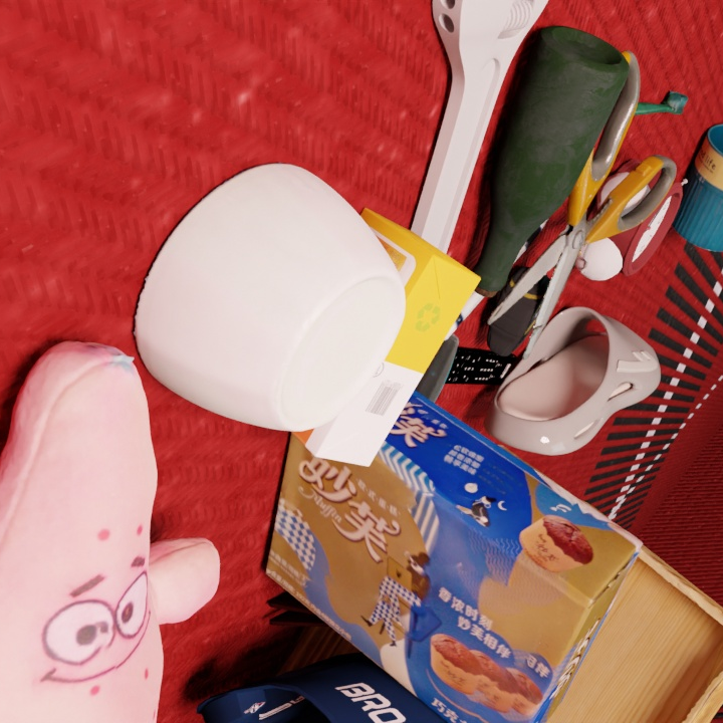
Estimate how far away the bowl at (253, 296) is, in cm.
40.4
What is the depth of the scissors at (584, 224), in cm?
66.5
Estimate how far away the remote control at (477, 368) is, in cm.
74.0
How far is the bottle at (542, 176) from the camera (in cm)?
56.0
